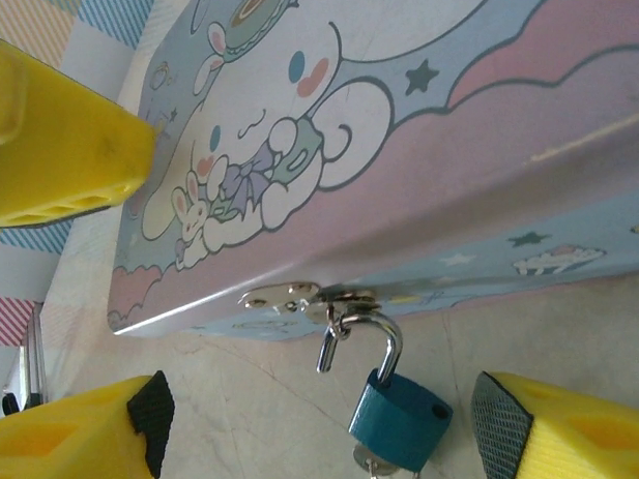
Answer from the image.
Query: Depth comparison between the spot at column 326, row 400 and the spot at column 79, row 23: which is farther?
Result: The spot at column 79, row 23.
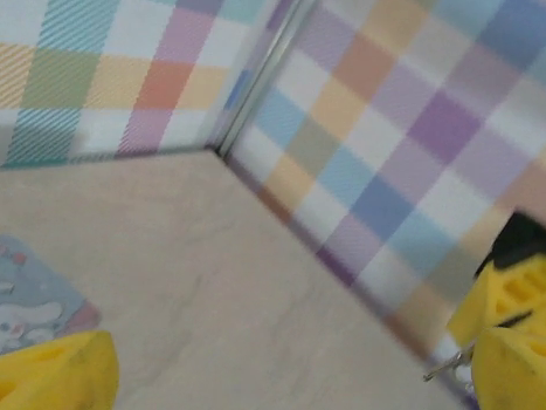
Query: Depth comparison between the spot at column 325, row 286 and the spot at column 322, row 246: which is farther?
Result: The spot at column 322, row 246.
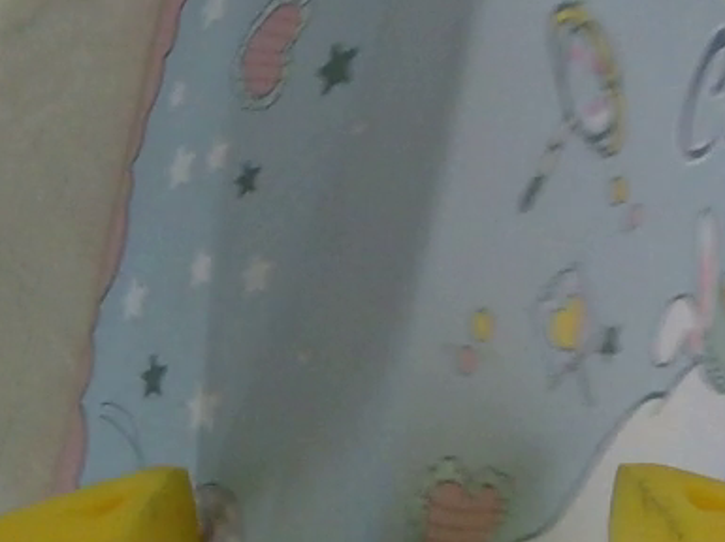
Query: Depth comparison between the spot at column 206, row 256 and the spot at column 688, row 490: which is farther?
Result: The spot at column 206, row 256.
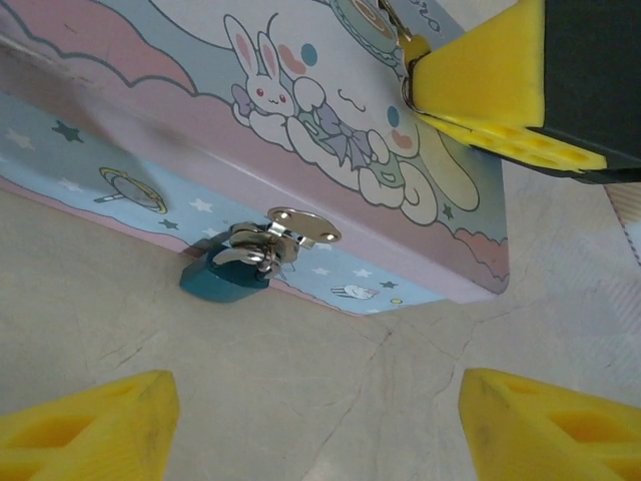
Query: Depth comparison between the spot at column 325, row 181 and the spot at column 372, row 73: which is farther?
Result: The spot at column 372, row 73.
